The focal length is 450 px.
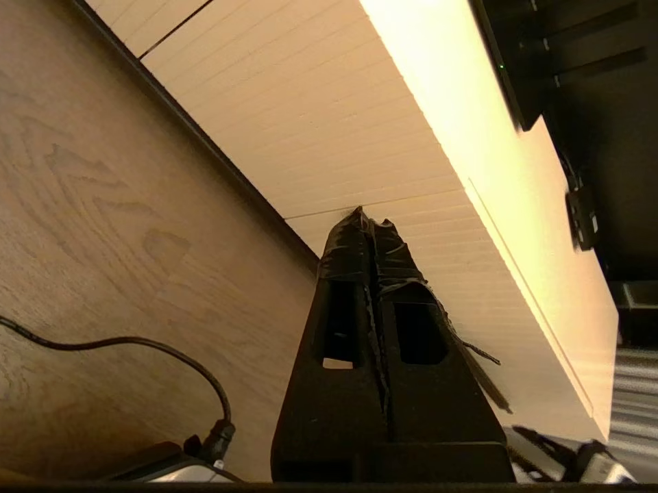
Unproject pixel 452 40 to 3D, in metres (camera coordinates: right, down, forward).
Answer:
(0.145, -0.242, 0.522)

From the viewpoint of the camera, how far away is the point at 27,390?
21.56 inches

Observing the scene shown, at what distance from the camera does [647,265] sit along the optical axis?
1045 millimetres

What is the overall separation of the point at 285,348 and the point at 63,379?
15.57 inches

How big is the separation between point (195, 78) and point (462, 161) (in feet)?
1.129

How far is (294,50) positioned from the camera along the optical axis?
0.465 meters

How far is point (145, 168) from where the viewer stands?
2.287 ft

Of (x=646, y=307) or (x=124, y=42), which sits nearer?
(x=124, y=42)

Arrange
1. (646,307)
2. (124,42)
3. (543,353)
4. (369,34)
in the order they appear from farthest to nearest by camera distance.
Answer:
(646,307) > (543,353) > (124,42) > (369,34)

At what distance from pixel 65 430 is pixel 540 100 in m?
0.810

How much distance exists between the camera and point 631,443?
3.622 ft

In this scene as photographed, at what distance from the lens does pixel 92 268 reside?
0.624 metres

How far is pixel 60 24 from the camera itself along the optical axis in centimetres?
62.1

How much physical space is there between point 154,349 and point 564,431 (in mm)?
834

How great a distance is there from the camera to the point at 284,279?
2.900 feet

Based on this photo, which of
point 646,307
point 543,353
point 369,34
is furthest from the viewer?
point 646,307

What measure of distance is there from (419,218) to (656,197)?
63.3 centimetres

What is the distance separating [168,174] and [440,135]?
45.3 cm

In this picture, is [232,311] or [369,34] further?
[232,311]

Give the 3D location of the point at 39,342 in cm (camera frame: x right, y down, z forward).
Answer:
(-37.4, 12.5, 56.5)

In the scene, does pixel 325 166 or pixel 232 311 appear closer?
pixel 325 166

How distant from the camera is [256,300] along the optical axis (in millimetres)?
830

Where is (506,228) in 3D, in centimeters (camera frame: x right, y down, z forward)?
(23.8, -2.4, 59.5)
